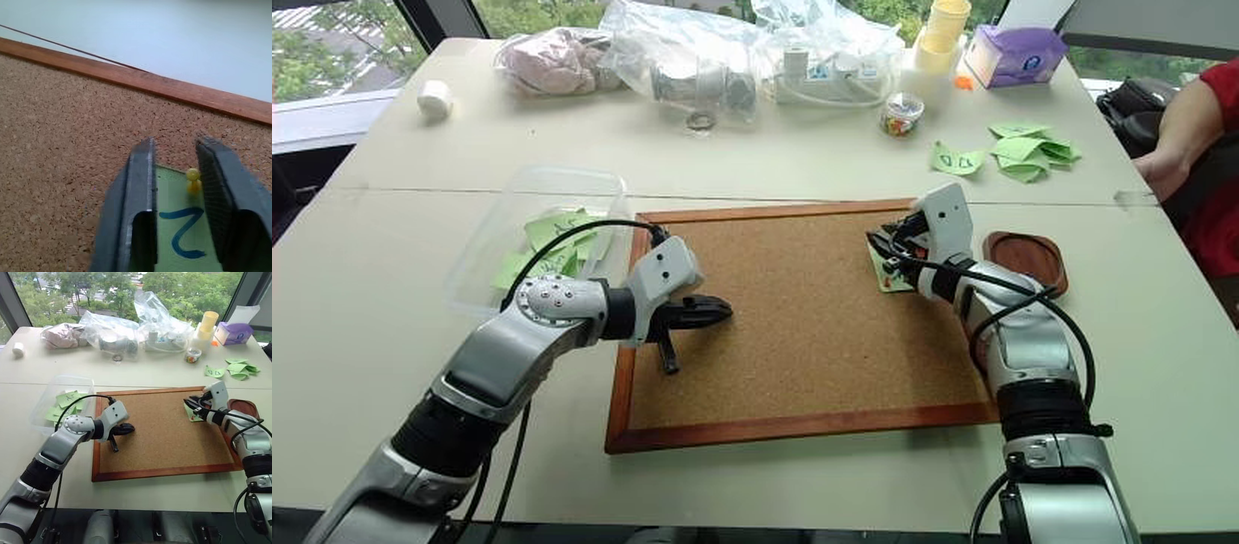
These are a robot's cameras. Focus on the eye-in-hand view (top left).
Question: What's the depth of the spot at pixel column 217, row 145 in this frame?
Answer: ~8.6 centimeters

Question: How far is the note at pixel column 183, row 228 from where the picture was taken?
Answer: ~9.4 centimeters

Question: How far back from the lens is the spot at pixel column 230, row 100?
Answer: ~13.8 centimeters

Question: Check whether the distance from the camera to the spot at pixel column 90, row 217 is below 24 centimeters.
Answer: yes

